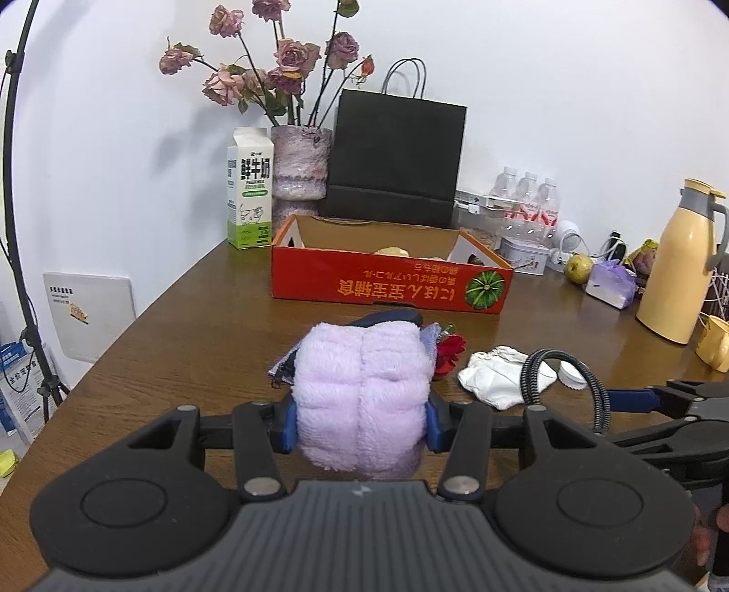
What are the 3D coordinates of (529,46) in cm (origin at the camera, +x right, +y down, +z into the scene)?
(41.6, -64.5, 59.1)

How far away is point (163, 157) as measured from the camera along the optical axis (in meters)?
0.685

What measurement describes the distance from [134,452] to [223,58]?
2.809 ft

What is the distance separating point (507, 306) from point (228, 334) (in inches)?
16.02

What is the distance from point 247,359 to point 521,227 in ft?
2.284

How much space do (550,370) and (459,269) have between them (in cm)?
17.8

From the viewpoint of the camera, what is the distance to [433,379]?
312 millimetres

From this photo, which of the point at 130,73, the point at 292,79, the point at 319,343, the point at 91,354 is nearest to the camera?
the point at 319,343

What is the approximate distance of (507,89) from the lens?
648 mm

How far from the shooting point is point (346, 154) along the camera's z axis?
0.619 m

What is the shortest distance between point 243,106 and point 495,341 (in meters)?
0.565

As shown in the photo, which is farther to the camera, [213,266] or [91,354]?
[91,354]

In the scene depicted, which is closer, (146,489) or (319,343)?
(146,489)

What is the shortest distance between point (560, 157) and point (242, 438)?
935 millimetres

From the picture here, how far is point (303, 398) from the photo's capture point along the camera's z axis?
118mm

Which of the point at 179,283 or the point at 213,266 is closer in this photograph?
the point at 179,283

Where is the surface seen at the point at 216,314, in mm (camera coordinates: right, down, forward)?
(-177, 13, 386)

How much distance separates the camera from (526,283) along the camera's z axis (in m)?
0.634

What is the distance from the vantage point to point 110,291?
80.9cm

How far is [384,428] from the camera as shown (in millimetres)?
114

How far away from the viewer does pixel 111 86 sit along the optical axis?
578mm

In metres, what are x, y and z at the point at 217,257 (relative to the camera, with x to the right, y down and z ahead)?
(-0.262, -0.084, 0.570)

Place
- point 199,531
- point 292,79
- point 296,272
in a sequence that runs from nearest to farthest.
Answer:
point 199,531, point 296,272, point 292,79
